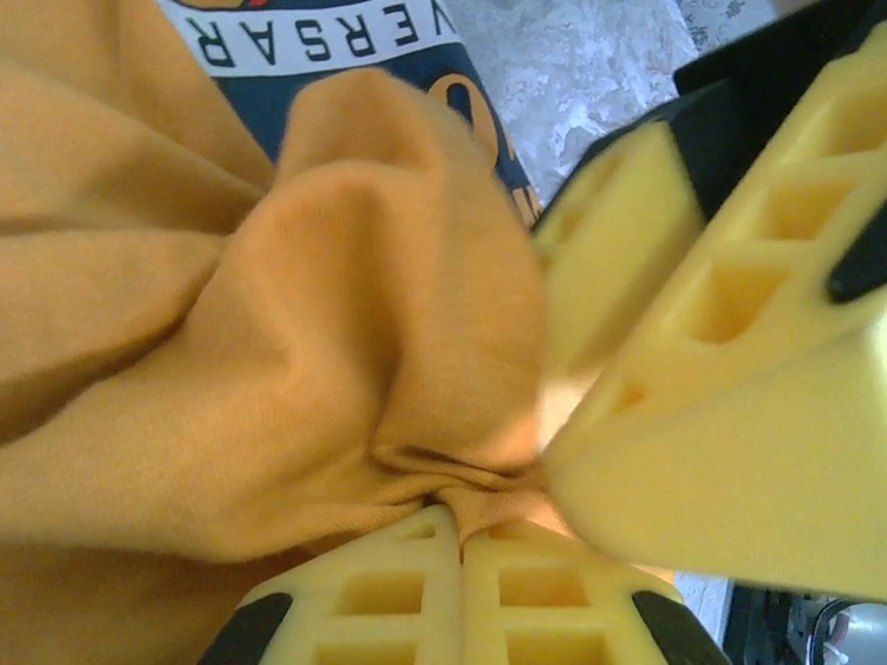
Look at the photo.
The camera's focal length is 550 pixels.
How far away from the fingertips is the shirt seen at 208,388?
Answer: Approximately 4.8cm
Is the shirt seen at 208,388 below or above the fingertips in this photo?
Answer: Above
